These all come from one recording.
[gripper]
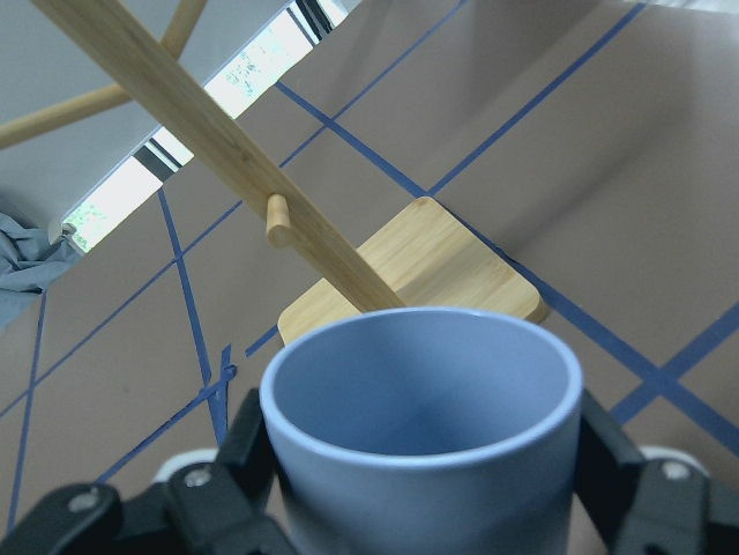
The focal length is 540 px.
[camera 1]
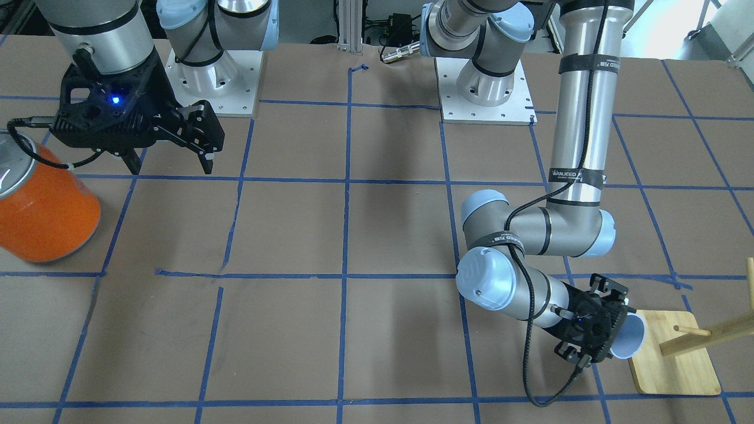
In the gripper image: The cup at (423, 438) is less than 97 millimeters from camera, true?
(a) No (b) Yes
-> (a) No
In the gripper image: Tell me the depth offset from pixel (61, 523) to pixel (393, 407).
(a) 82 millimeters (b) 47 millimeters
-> (a) 82 millimeters
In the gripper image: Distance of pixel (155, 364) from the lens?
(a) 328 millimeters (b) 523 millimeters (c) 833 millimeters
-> (b) 523 millimeters
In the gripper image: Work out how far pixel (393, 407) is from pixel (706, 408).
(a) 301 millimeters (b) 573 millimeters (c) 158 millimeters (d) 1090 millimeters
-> (c) 158 millimeters
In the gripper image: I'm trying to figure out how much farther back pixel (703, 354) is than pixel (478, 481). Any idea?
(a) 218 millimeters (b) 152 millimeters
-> (b) 152 millimeters
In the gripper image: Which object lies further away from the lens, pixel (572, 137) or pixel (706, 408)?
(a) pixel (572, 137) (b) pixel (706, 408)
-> (a) pixel (572, 137)
